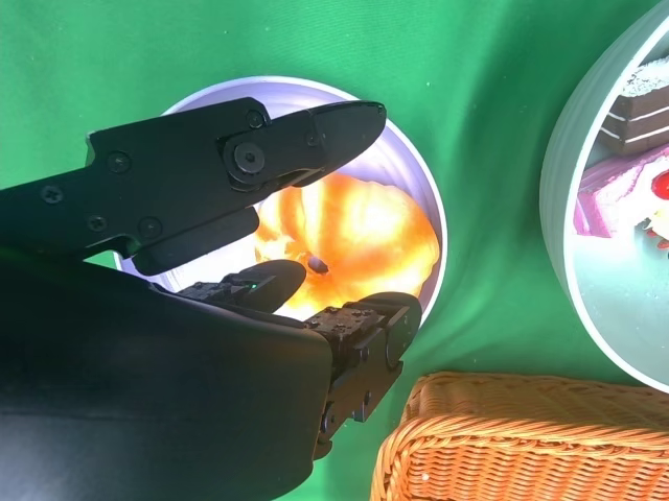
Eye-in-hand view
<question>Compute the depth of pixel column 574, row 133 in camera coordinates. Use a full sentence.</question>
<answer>From where the picture was taken, pixel column 574, row 133 is about 167 mm away.</answer>
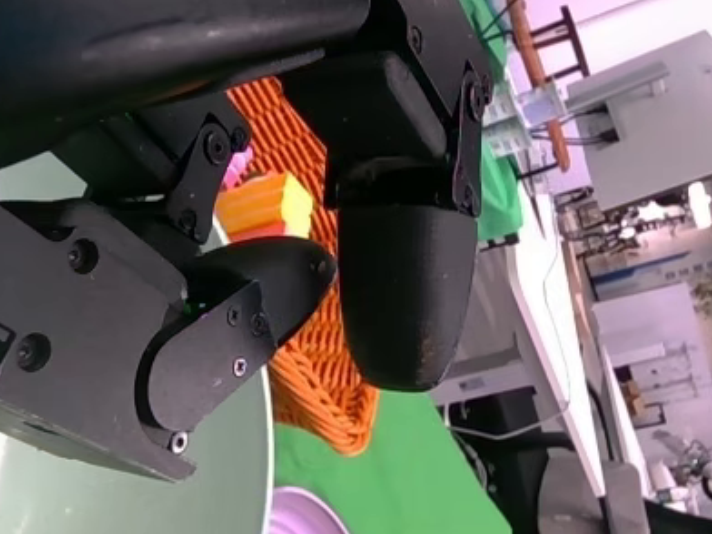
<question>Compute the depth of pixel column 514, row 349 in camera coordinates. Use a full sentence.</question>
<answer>From where the picture was taken, pixel column 514, row 349 is about 1408 mm away.</answer>
